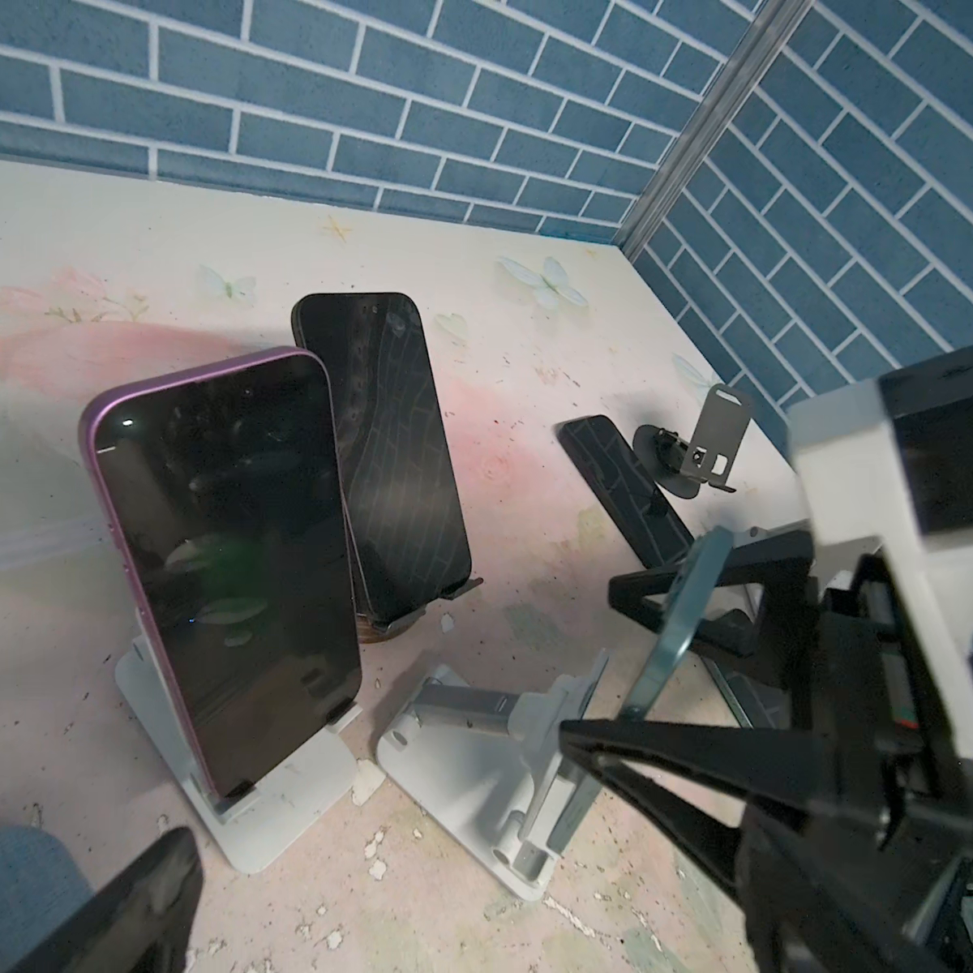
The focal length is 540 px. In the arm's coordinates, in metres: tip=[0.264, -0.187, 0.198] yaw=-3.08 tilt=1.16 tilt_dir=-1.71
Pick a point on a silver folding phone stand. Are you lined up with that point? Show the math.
Silver folding phone stand: at (467, 751)
Where the gripper would land if lowered straight down: (267, 927)
Gap right in the image ≈ 0.091 m
Gap up in the image ≈ 0.077 m
Image right, in the arm's axes = (cos(yaw), sin(yaw)) = (cos(-3.08), sin(-3.08)) = (-0.998, -0.062)
Image up, in the arm's axes = (-sin(yaw), cos(yaw)) = (0.062, -0.998)
Move = gap right × image right + gap up × image up = 0.091 × (-0.998, -0.062) + 0.077 × (0.062, -0.998) = (-0.086, -0.082) m
New position = tip + move = (0.264, -0.187) + (-0.086, -0.082) = (0.178, -0.269) m
Length of the move = √((-0.086)² + (-0.082)²) = 0.119 m
Lined up (within 0.02 m)? 0.119 ≥ 0.02, so no
